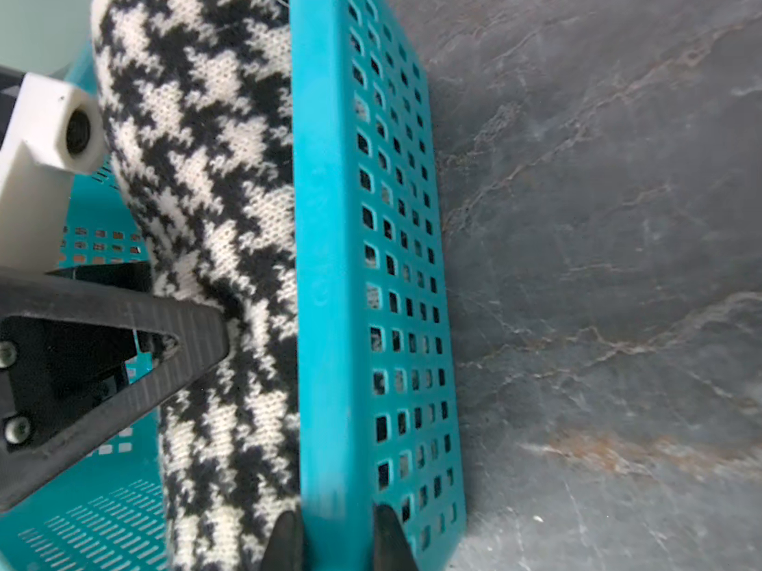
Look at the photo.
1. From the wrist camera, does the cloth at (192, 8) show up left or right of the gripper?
I'm going with left.
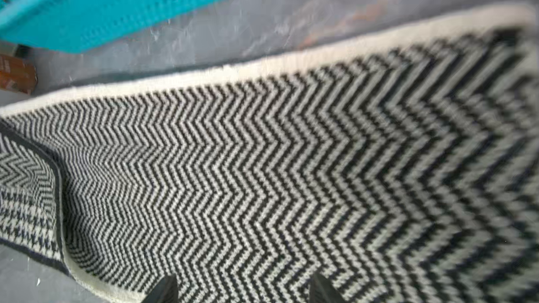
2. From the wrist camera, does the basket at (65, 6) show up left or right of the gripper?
I'm going with left.
